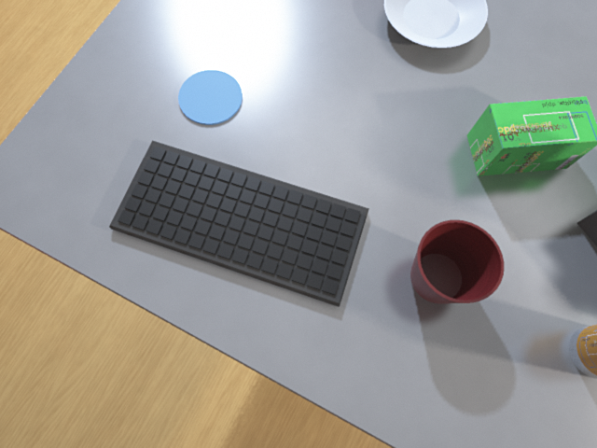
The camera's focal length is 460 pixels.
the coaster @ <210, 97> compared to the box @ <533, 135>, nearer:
box
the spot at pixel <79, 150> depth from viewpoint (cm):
61.2
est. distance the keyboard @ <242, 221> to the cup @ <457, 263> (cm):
26.8
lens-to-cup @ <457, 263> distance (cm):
56.8
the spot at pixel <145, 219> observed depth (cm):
56.3
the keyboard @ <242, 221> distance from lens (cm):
56.7
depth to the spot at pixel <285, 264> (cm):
55.0
